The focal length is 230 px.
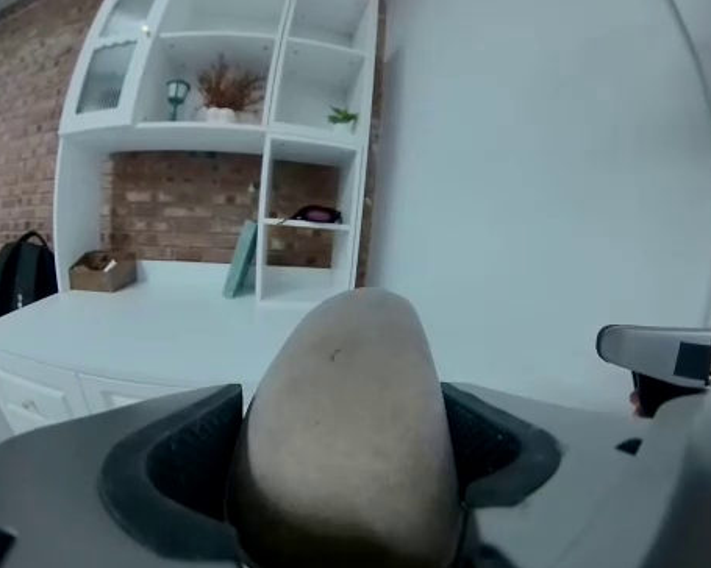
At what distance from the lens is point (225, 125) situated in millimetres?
510

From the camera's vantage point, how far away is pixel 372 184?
1.018 meters

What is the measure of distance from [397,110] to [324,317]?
104.5 centimetres

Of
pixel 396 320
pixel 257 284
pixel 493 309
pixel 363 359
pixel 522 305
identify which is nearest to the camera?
pixel 363 359

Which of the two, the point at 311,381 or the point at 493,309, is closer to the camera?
the point at 311,381

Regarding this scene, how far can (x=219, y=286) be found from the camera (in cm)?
77.6

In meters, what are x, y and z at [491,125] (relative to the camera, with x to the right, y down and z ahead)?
(0.325, -0.365, 0.449)

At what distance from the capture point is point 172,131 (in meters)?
0.492

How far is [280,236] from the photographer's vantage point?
928 mm

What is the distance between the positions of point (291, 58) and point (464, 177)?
69.0 centimetres

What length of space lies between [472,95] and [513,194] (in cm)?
30.7

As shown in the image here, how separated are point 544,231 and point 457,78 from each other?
0.516m

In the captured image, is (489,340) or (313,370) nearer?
(313,370)

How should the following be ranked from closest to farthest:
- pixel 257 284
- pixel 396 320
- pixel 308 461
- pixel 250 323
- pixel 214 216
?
pixel 308 461 → pixel 396 320 → pixel 250 323 → pixel 257 284 → pixel 214 216

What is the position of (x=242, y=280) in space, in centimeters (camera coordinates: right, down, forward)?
(-37.9, -1.1, 74.4)

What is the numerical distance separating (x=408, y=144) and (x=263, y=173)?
0.531m

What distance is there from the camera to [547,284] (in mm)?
367

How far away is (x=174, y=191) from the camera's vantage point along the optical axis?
0.740 meters

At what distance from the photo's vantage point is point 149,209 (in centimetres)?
71.9

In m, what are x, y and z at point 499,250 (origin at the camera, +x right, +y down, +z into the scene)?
(0.310, -0.070, 0.468)

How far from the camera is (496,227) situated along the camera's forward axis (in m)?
0.474

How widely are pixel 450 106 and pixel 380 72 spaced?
0.633m

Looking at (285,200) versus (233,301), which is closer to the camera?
(233,301)
